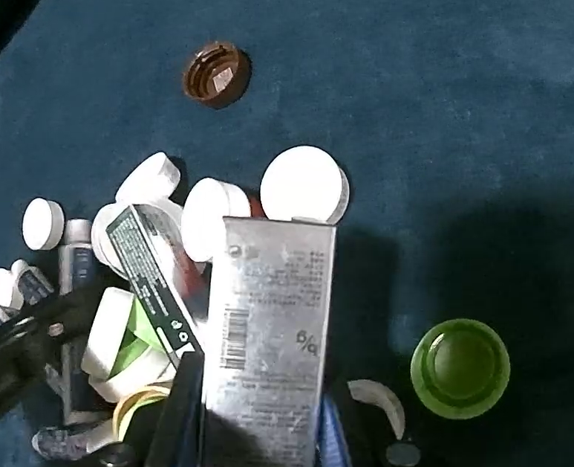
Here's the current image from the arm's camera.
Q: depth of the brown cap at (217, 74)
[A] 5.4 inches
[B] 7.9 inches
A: [B] 7.9 inches
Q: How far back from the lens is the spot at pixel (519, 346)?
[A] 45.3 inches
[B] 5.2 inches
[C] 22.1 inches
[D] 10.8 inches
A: [B] 5.2 inches
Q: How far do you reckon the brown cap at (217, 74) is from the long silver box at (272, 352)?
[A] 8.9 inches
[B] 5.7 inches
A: [B] 5.7 inches
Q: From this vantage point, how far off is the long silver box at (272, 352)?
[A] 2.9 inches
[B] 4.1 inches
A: [B] 4.1 inches
